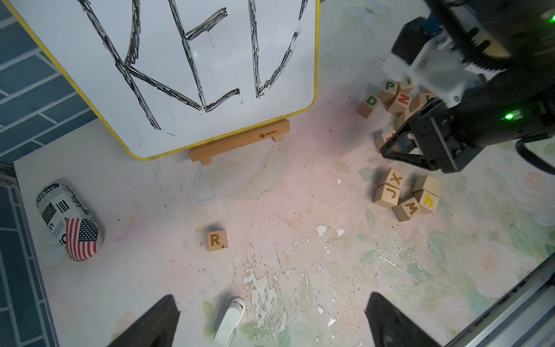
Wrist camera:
the printed can maximum length = 0.159m.
sensor-to-white clip distance = 0.297m.
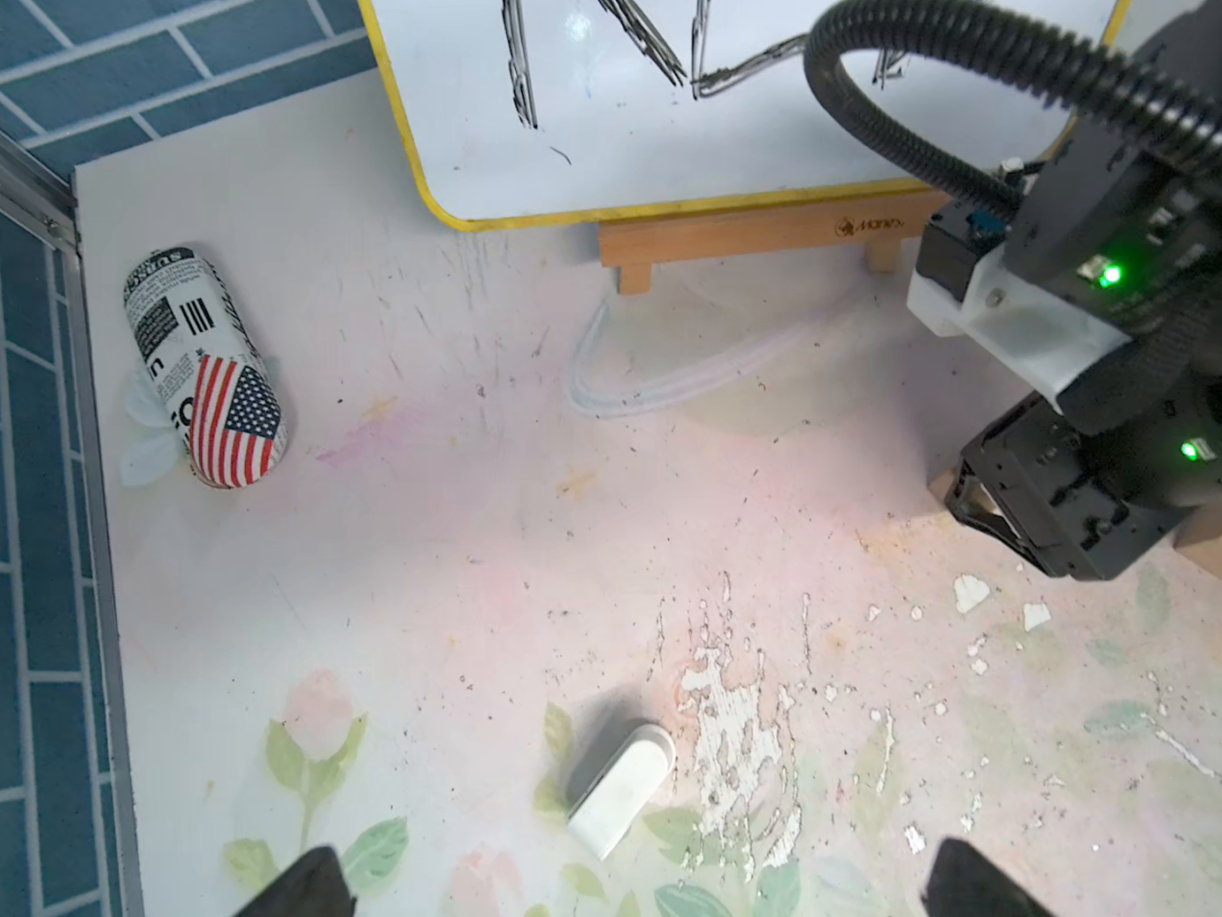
sensor-to-printed can distance = 0.352m.
